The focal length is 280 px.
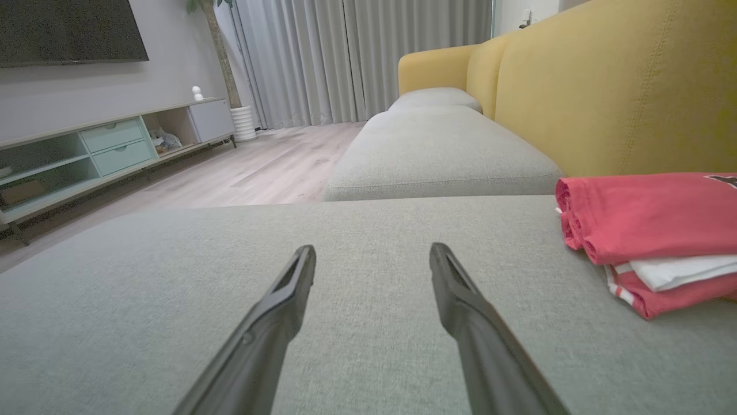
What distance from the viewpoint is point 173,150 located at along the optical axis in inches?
91.46

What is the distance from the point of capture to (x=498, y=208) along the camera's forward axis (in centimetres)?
37.2

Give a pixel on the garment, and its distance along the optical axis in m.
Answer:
[650, 233], 0.217 m

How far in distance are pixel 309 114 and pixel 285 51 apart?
76.1 centimetres

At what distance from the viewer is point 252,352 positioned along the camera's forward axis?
66 mm

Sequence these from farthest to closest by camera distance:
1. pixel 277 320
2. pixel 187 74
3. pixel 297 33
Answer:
pixel 297 33, pixel 187 74, pixel 277 320

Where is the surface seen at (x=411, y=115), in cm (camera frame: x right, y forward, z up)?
(17.8, 117.5, 47.6)

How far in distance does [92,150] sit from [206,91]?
160.5 cm

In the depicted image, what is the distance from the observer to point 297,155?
2359 millimetres

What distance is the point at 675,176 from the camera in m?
0.258

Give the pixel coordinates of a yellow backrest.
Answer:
(621, 91)

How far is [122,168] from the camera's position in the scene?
1.825 meters

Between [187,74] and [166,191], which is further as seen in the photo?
[187,74]

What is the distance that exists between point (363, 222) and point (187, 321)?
0.211 m

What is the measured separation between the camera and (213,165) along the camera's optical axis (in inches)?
94.21

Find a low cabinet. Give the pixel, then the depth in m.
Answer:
(86,155), 1.604 m

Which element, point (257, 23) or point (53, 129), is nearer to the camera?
point (53, 129)

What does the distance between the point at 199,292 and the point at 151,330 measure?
4.9cm

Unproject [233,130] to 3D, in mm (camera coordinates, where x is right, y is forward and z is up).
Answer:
(-1384, 2876, 1019)

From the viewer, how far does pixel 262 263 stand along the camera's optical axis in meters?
0.301
